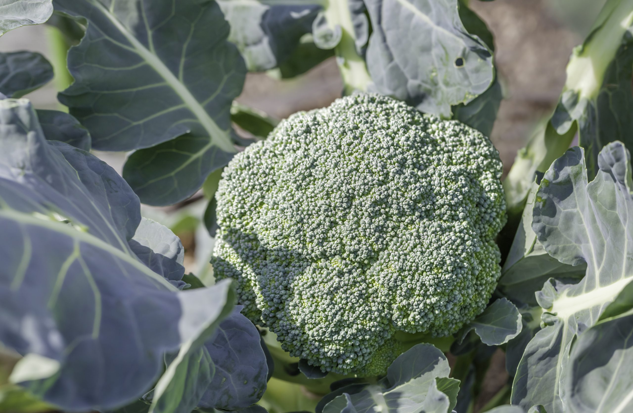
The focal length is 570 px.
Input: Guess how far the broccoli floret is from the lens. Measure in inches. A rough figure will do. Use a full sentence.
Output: In camera coordinates, the broccoli floret has a depth of 10 inches.
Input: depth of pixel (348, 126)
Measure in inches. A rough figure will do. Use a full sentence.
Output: Seen from the camera, pixel (348, 126) lies at a depth of 11 inches.
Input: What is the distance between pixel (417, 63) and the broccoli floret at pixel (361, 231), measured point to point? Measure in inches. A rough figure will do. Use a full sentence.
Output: The distance from pixel (417, 63) to the broccoli floret at pixel (361, 231) is 4 inches.
